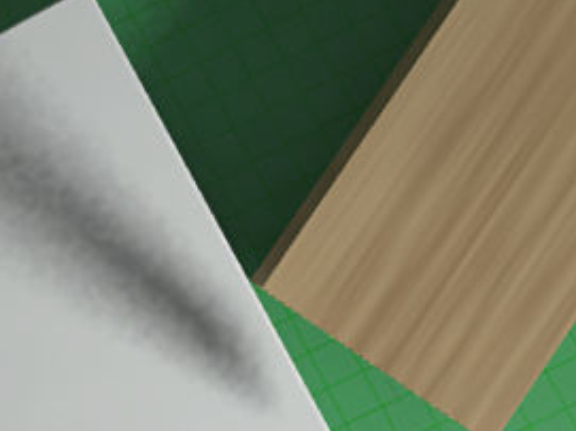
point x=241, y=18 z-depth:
186 mm
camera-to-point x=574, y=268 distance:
164 mm
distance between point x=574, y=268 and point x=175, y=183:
85 mm
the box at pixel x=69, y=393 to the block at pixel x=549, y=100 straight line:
118 mm
